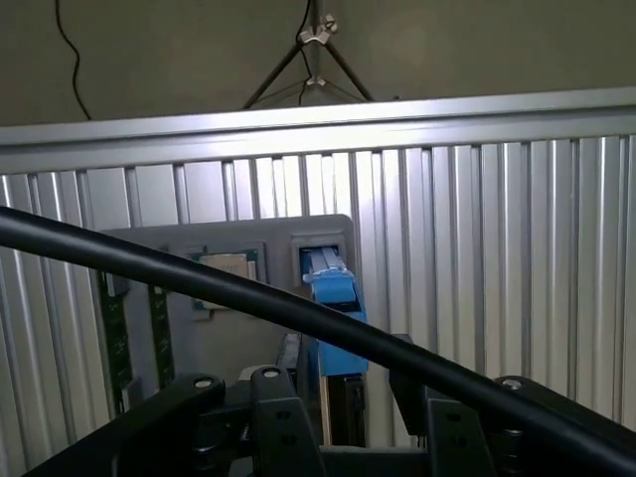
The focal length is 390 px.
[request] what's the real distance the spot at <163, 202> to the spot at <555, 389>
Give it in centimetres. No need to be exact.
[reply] 37 centimetres.
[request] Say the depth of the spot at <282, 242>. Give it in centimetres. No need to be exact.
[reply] 31 centimetres.
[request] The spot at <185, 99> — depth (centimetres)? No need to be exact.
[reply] 114 centimetres.
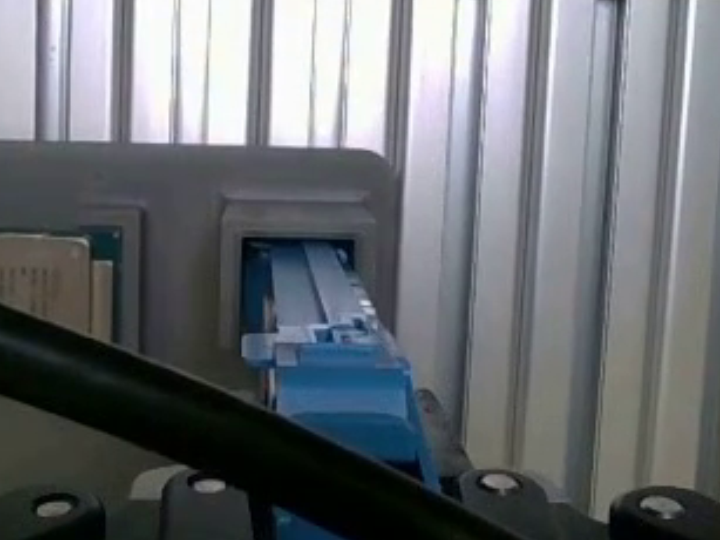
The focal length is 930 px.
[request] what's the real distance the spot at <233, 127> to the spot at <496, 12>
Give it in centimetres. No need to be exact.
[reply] 8 centimetres.
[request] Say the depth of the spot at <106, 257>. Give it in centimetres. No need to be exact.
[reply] 25 centimetres.
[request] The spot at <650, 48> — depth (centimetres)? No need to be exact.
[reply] 27 centimetres.
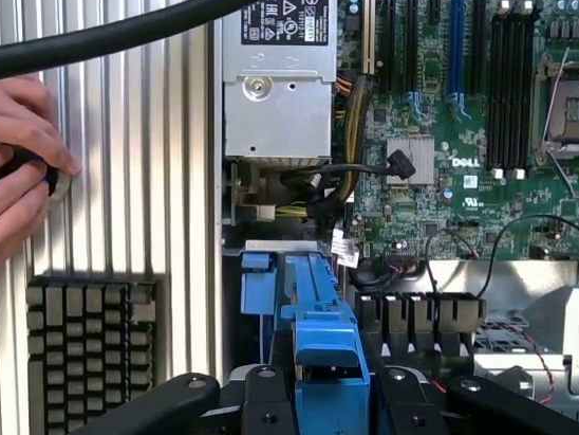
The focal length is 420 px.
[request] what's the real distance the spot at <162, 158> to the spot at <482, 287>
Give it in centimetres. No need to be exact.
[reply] 35 centimetres.
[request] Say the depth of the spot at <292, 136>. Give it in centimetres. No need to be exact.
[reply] 25 centimetres.
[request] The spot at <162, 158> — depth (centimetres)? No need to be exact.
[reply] 42 centimetres.
